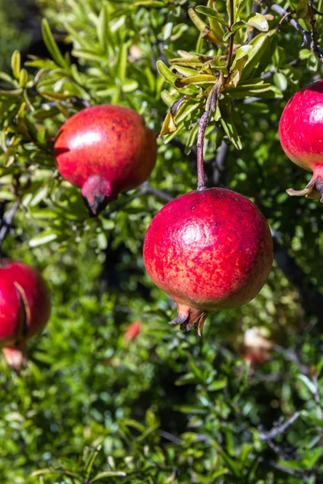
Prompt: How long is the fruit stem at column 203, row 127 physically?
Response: Approx. 8.0 centimetres.

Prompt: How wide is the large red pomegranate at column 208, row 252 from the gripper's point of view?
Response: Approx. 8.3 centimetres.

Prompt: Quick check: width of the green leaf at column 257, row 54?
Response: Approx. 1.6 centimetres.

